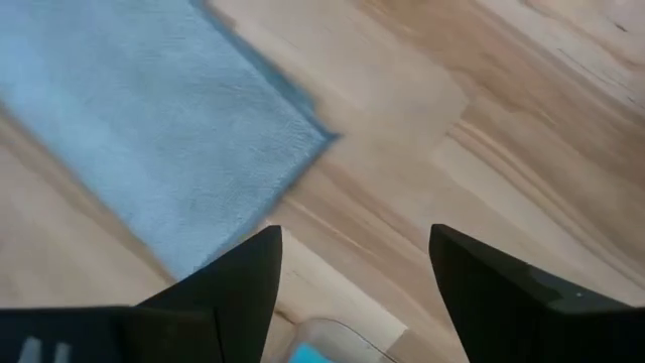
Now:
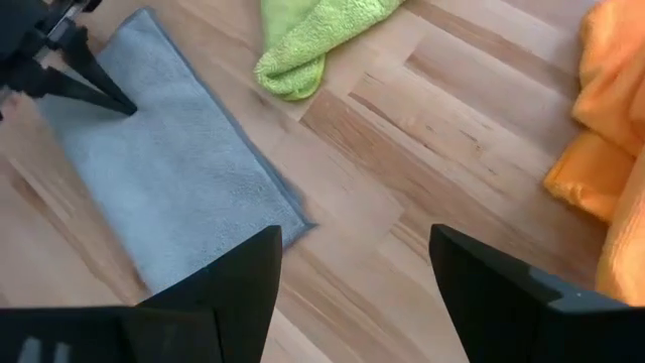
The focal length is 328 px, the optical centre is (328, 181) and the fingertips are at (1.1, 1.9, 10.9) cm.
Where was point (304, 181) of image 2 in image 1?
[319, 71]
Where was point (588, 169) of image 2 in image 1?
out of view
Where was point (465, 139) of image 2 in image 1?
out of view
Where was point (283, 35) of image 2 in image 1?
out of view
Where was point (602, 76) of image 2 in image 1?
out of view
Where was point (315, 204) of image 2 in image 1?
[338, 99]
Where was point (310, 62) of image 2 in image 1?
out of view
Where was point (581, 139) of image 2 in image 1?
out of view
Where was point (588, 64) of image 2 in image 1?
out of view
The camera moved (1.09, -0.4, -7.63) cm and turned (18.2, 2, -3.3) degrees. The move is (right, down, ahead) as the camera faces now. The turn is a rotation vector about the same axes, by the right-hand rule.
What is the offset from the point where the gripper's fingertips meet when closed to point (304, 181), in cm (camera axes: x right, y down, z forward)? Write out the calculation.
Same point in image 1: (319, 71)
Lens distortion: small
Corrected for the turn = (319, 71) rotated by (-18.2, -2, 3.3) degrees = (311, 178)
Shift in x = 311 - 304 = 7 px, too small to triangulate
Depth by eye ~ 27.7 cm
Right of the camera = (x - centre x) * depth / focal length = (304 - 328) * 27.7 / 328 = -2.0 cm
Down from the camera = (y - centre y) * depth / focal length = (181 - 181) * 27.7 / 328 = 0.0 cm
Offset = (right, down, depth) - fingertips = (-2.0, 0.0, 27.7) - (1.1, 1.9, 10.9) = (-3.1, -1.9, 16.8) cm
If I closed now, would that point be between the fingertips? no
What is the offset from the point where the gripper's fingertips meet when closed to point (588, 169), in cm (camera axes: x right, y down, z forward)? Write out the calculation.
Same point in image 1: out of view, so can't triangulate
Depth by eye ~ 22.9 cm
Right of the camera ~ 18.4 cm
Down from the camera ~ -0.8 cm
Offset = (right, down, depth) - fingertips = (18.4, -0.8, 22.9) - (1.1, 1.9, 10.9) = (17.3, -2.7, 12.0) cm
If I closed now, would that point be between the fingertips? no
